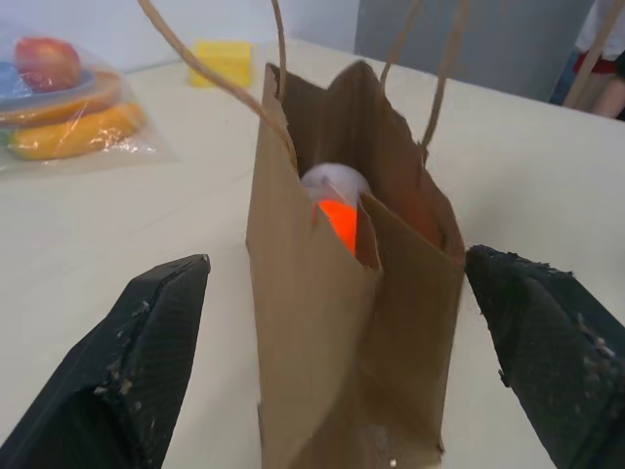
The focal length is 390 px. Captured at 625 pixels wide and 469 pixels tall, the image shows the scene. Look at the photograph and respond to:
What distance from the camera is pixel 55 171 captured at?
1.288 feet

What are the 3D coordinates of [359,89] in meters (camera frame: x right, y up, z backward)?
(0.028, 0.089, -0.233)

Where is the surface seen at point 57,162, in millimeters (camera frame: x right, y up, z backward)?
(-271, 78, -405)

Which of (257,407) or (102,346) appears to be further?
(257,407)

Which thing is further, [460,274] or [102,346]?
[460,274]

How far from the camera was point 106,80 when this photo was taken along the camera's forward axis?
1.553ft

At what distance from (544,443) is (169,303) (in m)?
0.076

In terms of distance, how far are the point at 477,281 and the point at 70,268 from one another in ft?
0.984

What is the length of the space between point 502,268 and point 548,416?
3.0 cm

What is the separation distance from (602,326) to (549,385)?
15mm

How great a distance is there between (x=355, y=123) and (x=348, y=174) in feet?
0.115

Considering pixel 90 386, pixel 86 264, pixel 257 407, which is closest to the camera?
pixel 90 386

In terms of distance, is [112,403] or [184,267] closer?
[112,403]

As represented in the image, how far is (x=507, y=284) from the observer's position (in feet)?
0.270

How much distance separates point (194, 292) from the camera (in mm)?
90

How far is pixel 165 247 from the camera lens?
0.315 metres

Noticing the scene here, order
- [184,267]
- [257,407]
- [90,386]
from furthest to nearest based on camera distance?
1. [257,407]
2. [184,267]
3. [90,386]

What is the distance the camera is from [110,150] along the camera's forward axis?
1.397 ft

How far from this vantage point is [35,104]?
0.391m

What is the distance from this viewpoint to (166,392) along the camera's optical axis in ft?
0.235

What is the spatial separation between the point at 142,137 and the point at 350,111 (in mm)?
310

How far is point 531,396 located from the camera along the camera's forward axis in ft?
0.245

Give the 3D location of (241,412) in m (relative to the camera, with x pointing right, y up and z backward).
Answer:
(-0.039, -0.097, -0.211)
